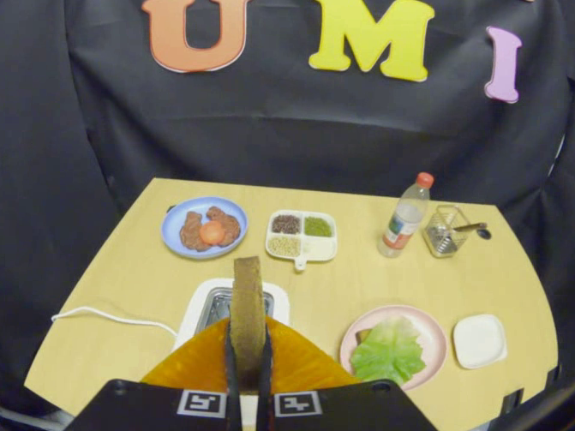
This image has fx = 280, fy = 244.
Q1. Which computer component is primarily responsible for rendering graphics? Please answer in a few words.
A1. The graphics processing unit

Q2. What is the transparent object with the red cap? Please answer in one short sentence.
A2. It is a plastic bottle.

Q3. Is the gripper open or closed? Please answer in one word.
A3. Closed

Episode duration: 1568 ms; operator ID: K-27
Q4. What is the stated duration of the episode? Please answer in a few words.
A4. 1568 ms

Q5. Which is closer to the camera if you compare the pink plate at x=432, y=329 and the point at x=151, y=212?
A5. The pink plate at x=432, y=329.

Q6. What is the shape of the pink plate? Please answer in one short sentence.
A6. The pink plate is round.

